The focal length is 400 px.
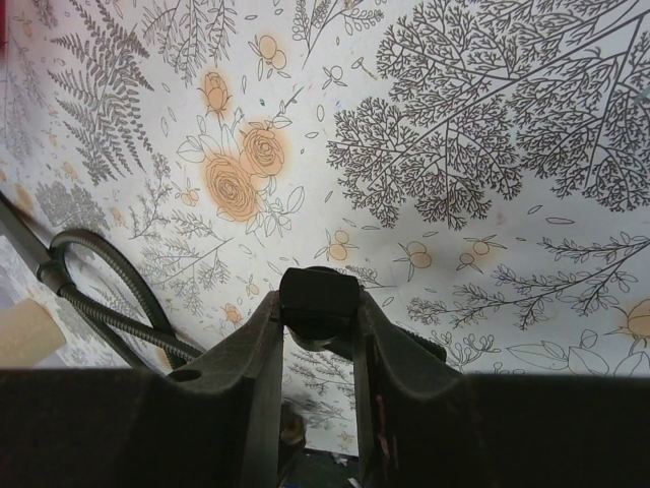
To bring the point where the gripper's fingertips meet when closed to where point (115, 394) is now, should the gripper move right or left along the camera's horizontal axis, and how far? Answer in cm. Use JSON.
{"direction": "left", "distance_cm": 1.6}

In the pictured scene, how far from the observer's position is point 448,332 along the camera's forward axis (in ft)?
0.683

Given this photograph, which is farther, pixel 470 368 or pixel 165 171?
pixel 165 171

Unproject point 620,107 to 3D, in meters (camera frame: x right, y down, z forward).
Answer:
(0.092, -0.044, 0.124)

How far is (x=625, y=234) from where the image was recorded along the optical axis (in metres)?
0.141

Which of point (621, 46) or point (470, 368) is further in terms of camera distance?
point (470, 368)

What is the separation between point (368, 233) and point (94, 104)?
215mm

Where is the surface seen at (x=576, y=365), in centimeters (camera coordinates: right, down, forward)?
(11.3, 5.2, 17.7)

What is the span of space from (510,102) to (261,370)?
124 mm

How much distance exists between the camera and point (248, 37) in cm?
18.2

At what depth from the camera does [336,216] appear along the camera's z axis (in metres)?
0.208

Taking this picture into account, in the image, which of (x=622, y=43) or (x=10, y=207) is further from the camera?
(x=10, y=207)

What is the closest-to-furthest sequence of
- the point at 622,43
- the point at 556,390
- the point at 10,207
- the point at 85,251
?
1. the point at 556,390
2. the point at 622,43
3. the point at 85,251
4. the point at 10,207

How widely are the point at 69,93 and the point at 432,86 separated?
26.5 centimetres

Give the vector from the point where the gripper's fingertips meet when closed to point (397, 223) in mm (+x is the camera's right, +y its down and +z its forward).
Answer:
(36, -31, 41)

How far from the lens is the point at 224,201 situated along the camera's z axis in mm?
251

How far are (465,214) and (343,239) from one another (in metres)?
0.067

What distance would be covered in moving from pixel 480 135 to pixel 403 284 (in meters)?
0.086

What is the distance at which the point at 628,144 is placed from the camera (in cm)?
12.7

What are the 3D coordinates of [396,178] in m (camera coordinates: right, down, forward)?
(0.032, -0.031, 0.178)

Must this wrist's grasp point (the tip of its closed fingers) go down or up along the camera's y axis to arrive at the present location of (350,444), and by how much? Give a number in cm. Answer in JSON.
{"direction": "down", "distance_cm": 14.1}

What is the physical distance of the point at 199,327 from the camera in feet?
1.188

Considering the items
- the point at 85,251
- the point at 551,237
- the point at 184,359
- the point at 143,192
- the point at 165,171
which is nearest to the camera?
the point at 551,237

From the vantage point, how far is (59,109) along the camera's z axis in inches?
11.88

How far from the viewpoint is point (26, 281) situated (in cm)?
60.9

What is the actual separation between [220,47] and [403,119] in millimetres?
99

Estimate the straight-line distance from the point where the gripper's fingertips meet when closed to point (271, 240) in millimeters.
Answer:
104
